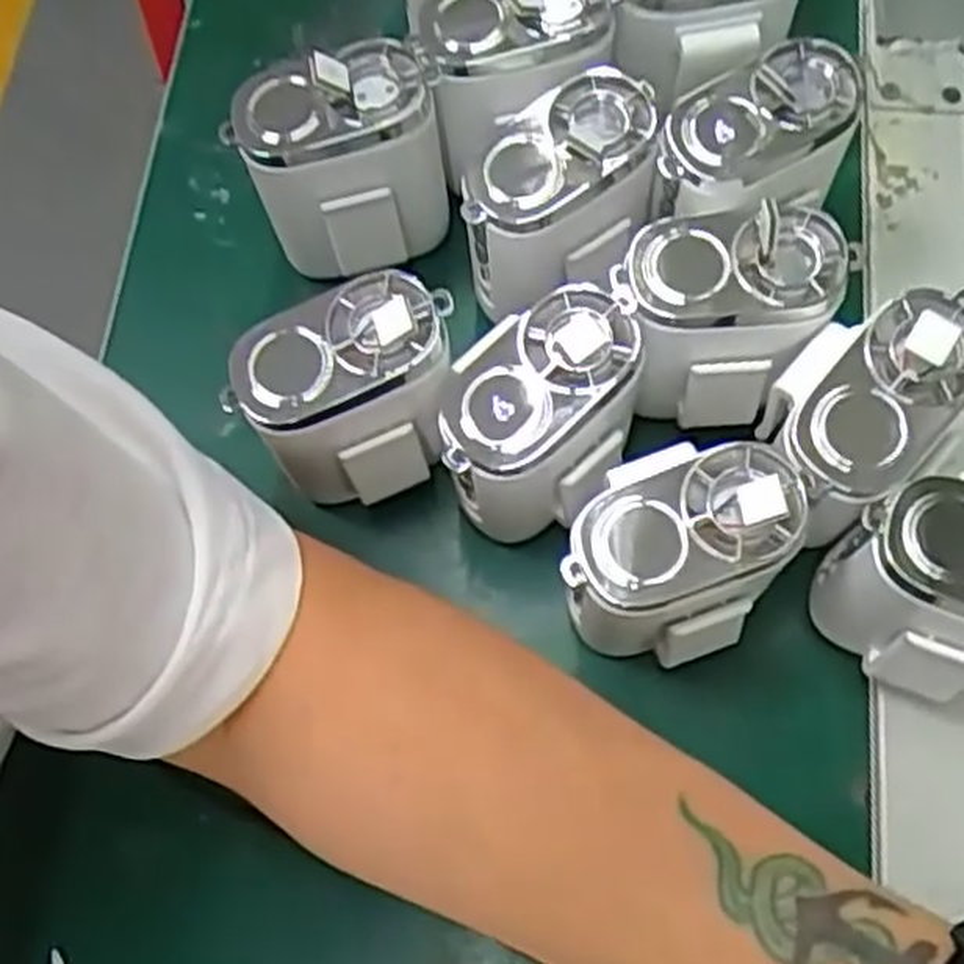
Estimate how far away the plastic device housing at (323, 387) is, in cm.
34.0
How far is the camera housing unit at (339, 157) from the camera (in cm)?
37.2
